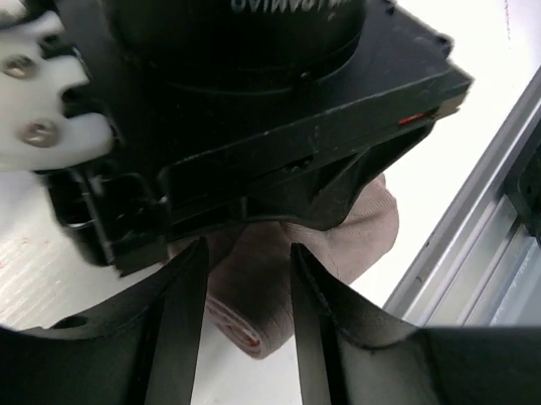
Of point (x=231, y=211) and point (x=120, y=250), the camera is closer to point (x=120, y=250).
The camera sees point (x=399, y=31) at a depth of 9.2 centimetres.
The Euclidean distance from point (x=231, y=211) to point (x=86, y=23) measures 5.3 centimetres.
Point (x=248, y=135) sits 6.7 centimetres from the camera.
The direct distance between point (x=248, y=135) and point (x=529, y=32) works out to 33.2 centimetres.
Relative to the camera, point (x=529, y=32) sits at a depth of 30.2 centimetres.
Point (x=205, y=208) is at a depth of 7.8 centimetres.
